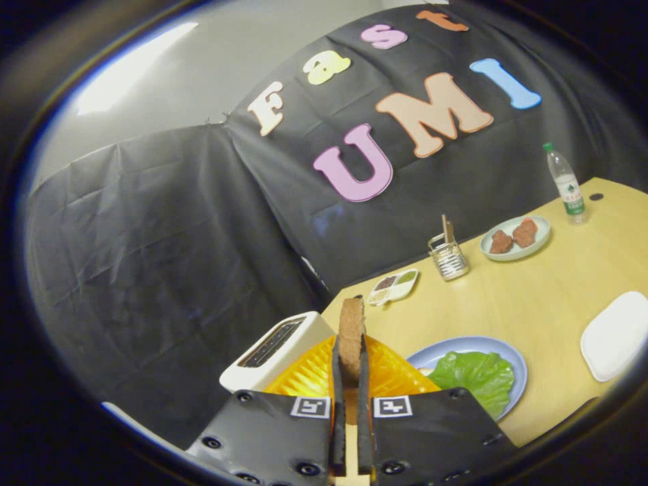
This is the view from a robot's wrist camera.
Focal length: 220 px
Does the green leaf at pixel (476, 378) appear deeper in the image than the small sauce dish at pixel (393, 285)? Nope.
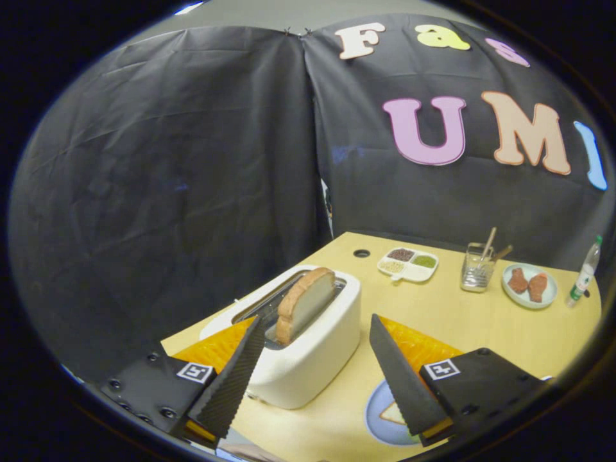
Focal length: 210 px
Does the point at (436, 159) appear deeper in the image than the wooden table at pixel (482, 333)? Yep.
